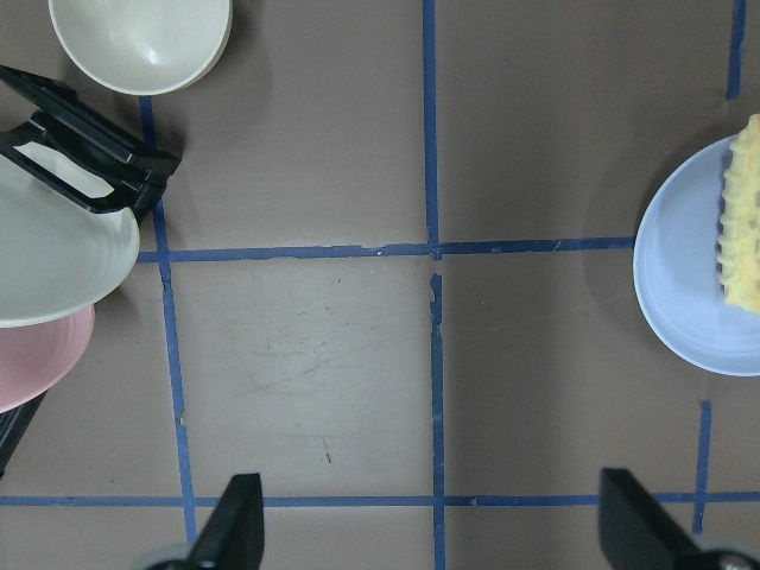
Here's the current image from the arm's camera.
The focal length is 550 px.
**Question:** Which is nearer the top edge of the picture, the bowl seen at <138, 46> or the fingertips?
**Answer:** The bowl seen at <138, 46> is nearer the top of the picture than the fingertips.

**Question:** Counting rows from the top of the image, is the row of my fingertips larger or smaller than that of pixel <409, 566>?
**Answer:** The row number is smaller for the fingertips.

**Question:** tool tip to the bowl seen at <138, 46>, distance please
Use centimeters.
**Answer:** Something like 44.4 centimeters.

